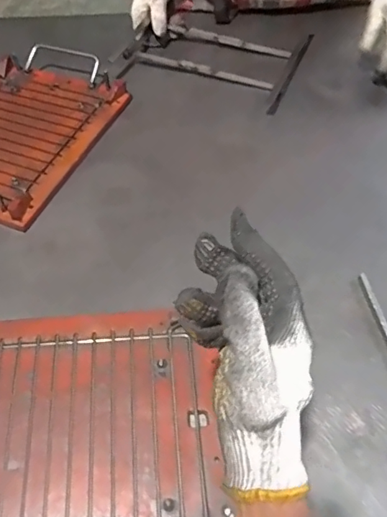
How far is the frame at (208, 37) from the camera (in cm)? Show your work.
Endpoints: (108, 59), (295, 73)
Actual size ≈ 31.6 cm
Size in pixels = √((295 - 108)² + (73 - 59)²) = 188 px
Focal length ≈ 490 px
Distance = focal length · actual size / size in pixels = 490 · 31.6 / 188 = 82.4 cm
